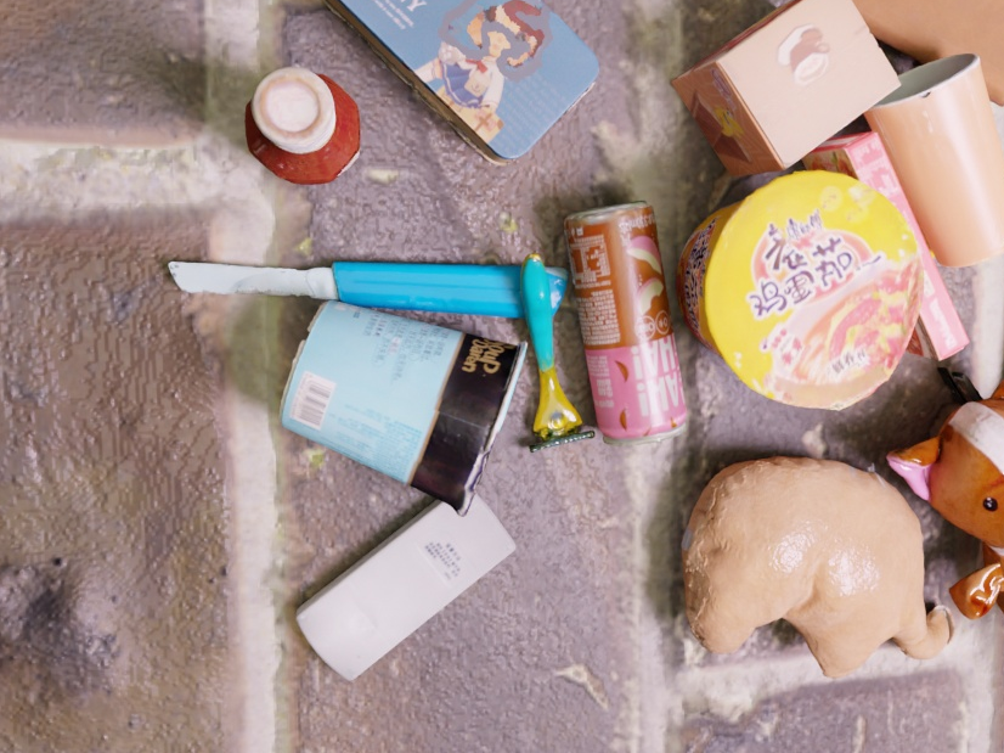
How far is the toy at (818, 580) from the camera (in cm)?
74.5
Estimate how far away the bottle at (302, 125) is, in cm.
57.3
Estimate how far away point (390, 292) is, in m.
0.67
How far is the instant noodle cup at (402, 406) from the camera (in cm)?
65.3
